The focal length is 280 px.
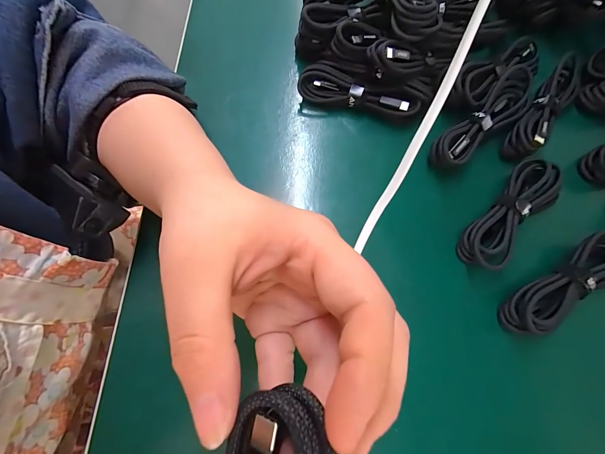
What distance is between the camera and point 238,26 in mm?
354

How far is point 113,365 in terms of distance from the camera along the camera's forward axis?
205 millimetres

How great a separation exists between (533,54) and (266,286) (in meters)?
0.342

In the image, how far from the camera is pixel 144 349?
212mm

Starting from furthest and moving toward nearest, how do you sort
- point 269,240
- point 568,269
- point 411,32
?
point 411,32
point 568,269
point 269,240

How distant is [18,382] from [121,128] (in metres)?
0.161

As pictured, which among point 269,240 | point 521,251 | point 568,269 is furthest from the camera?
point 521,251

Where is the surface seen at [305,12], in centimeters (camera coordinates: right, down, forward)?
(0.2, -19.4, 25.6)

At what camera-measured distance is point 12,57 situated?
0.165 m

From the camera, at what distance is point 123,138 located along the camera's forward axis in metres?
0.183

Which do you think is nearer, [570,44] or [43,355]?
[43,355]

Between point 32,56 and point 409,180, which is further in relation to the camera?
point 409,180

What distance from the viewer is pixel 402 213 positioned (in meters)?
0.288

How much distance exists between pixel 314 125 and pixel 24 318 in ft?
0.840

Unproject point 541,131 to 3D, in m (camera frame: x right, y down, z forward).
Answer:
(0.204, -0.082, 0.242)

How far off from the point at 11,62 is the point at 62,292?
0.141 metres

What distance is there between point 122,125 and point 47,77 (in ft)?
0.184

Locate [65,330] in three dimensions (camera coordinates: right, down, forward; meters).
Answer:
(-0.165, 0.072, 0.197)

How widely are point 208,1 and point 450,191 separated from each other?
0.344m

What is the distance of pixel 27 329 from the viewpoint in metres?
0.171

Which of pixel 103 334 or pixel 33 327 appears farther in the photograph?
pixel 103 334

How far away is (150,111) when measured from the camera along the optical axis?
0.187 meters

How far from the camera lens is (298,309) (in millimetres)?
117
